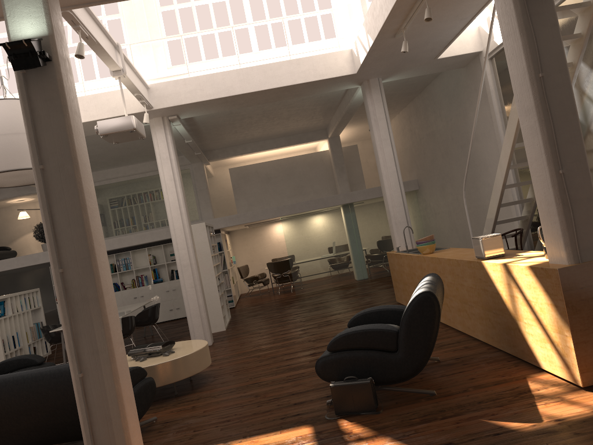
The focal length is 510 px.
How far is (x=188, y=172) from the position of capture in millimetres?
17519

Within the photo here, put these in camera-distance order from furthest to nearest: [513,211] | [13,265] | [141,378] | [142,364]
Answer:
[13,265]
[513,211]
[142,364]
[141,378]

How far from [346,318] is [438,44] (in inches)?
229

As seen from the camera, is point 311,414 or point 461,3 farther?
point 461,3

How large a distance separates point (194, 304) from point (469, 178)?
24.1 feet

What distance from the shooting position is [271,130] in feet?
52.9

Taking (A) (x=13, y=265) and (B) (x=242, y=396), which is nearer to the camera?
(B) (x=242, y=396)

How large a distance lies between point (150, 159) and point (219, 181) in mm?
4747

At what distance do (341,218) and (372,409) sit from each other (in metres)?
12.0

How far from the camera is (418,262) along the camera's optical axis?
933cm

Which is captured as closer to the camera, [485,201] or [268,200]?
[485,201]

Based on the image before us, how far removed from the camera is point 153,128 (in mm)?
11024

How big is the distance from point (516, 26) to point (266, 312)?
35.4 feet

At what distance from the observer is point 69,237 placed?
4.63 meters

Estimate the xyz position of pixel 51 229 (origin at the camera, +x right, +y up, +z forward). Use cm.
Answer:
(-220, -6, 461)

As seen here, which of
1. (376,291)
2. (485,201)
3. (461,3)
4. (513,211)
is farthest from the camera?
(376,291)

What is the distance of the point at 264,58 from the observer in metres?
11.6

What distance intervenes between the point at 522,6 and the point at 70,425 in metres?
6.17

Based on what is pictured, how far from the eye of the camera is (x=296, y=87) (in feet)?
35.5

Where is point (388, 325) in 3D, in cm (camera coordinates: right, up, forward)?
(102, -114, 565)

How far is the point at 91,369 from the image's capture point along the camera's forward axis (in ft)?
15.1

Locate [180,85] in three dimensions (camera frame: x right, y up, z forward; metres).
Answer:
(-2.33, 2.76, 10.35)

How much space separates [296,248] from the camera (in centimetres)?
1699
